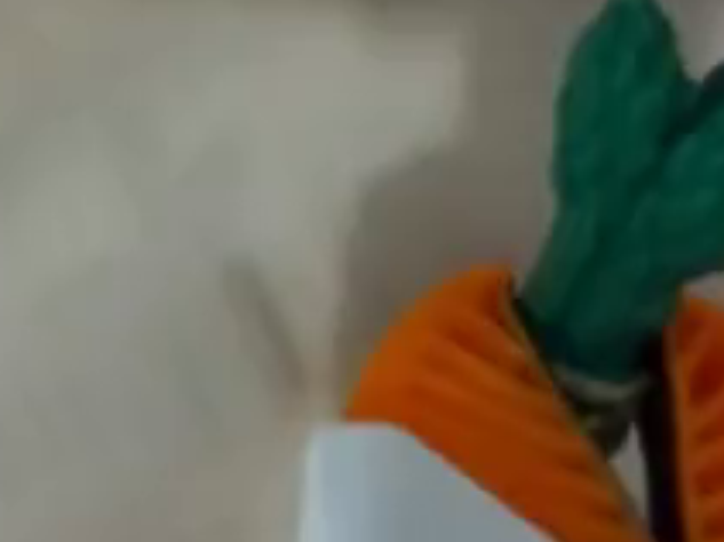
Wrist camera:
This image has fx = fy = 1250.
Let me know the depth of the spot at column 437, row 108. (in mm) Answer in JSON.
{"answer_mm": 359}
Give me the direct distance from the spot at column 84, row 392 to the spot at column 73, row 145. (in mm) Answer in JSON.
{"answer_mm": 73}
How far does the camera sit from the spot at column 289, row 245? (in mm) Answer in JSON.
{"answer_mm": 361}
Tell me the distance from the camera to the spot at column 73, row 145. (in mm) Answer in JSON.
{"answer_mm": 363}
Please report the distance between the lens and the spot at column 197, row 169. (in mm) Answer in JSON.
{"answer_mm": 362}
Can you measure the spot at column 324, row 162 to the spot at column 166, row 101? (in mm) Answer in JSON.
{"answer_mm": 49}
